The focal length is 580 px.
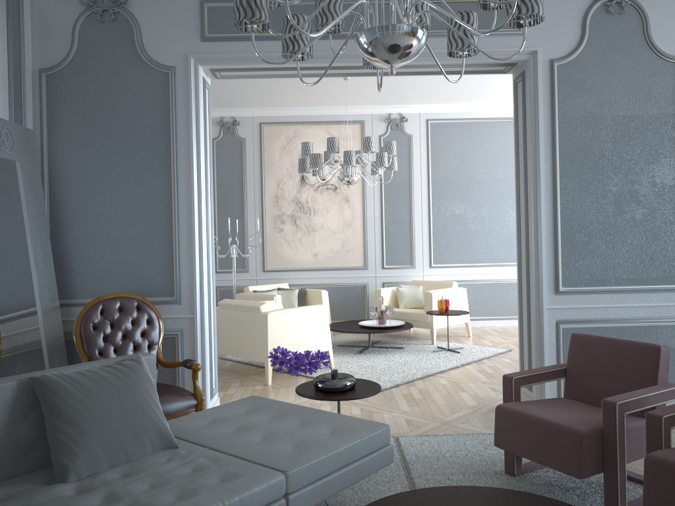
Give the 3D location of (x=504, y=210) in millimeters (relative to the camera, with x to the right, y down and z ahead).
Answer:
(2068, -400, 7235)

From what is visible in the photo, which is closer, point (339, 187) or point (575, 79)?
point (575, 79)

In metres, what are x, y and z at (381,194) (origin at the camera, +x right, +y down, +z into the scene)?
(0.54, -0.59, 7.21)

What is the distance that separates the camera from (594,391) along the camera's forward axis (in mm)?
2668

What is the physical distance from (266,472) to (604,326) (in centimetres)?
257

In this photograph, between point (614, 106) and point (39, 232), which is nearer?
point (39, 232)

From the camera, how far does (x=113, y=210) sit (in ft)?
11.6

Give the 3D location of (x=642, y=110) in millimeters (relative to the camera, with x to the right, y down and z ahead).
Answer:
(1872, -814, 3589)

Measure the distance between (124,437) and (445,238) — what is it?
570cm

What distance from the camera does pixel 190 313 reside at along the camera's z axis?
3.55 m

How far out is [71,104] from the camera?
3.54 metres

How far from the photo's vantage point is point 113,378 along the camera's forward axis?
202cm

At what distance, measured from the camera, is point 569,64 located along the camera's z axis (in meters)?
3.58

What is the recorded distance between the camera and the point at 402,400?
400 centimetres

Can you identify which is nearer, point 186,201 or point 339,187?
point 186,201

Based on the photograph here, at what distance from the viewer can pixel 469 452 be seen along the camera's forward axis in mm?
2966

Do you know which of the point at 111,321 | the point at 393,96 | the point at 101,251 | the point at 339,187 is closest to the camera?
the point at 111,321

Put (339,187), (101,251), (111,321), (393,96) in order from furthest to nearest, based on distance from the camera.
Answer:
1. (339,187)
2. (393,96)
3. (101,251)
4. (111,321)

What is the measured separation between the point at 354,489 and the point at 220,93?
4906 mm

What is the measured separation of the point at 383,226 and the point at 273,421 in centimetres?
499

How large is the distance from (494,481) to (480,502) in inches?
30.4

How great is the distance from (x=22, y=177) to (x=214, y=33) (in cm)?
139

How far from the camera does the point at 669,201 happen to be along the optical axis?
141 inches
